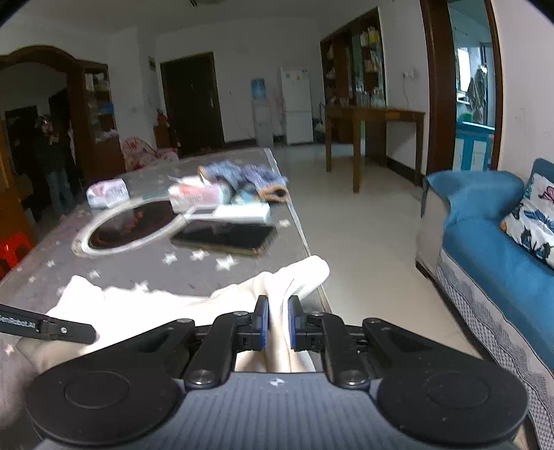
How far does the spot at pixel (181, 124) lie from the point of view of this shot (feet)?
Answer: 14.2 ft
Give the depth of the spot at pixel (239, 324) relative to the camera. [feet]
Answer: 0.3 ft
The spot at pixel (487, 145) — depth (feet)?
Answer: 7.1 ft
Find the depth of the spot at pixel (380, 170). [feet]
Answer: 9.2 ft
Can you tell how far the spot at pixel (409, 42) is from the camera (feet)?
Answer: 5.6 ft
Checking: how far is the spot at pixel (348, 208) from my camera right now (feet)?
Answer: 6.6 ft
Let me know whether the spot at pixel (309, 74) is farther from the camera than 17 ft. Write 1 for yes and 0 for no.
Answer: 0
